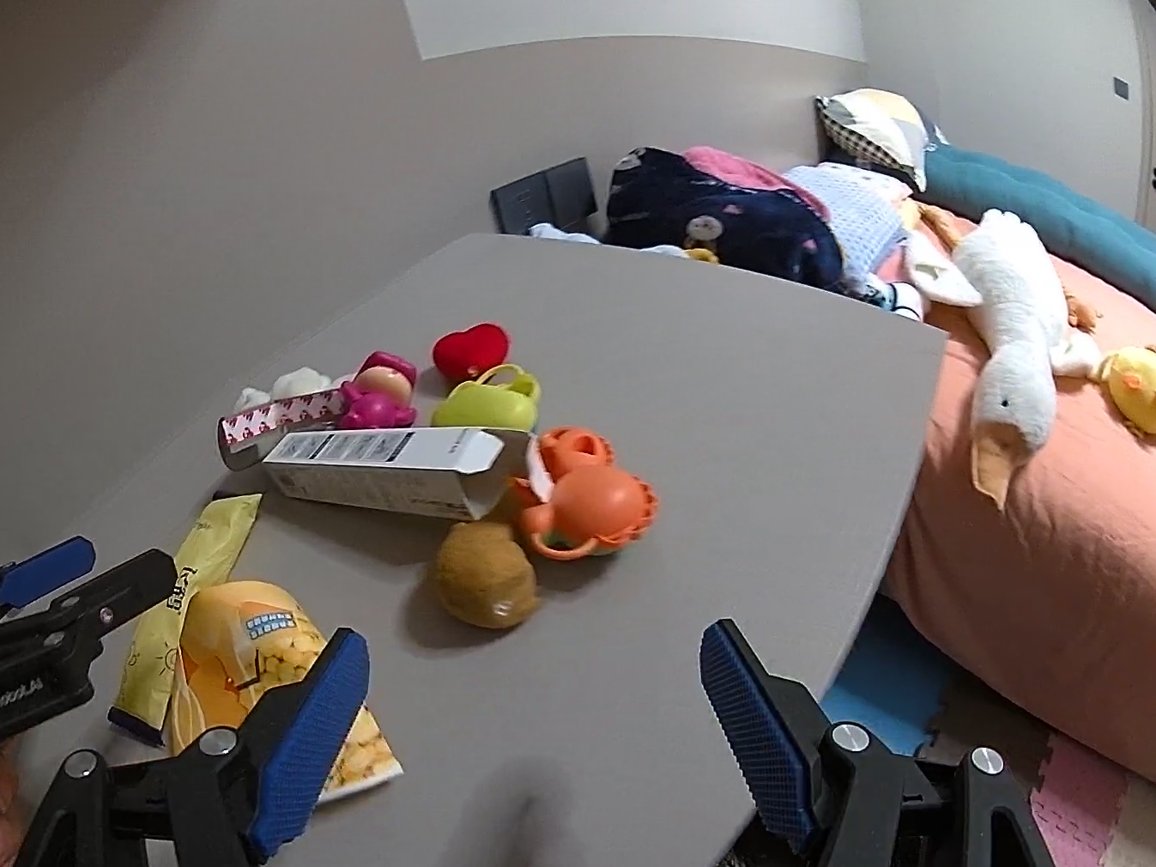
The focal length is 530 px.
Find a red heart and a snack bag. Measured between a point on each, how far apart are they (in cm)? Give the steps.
Red heart: at (472, 348), depth ≈ 31.0 cm
Snack bag: at (256, 648), depth ≈ 16.3 cm
Gap in the image plane ≈ 15.6 cm
Depth gap = 31.0 − 16.3 = 14.7 cm
Total distance = √(gap in the image plane² + depth gap²) = √(15.6² + 14.7²) = 21.4 cm
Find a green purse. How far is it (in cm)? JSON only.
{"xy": [487, 408], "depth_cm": 24.6}
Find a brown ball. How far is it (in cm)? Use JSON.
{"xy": [483, 588], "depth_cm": 18.2}
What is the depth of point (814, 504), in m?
0.207
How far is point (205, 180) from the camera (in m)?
0.325
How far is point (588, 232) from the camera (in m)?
0.673
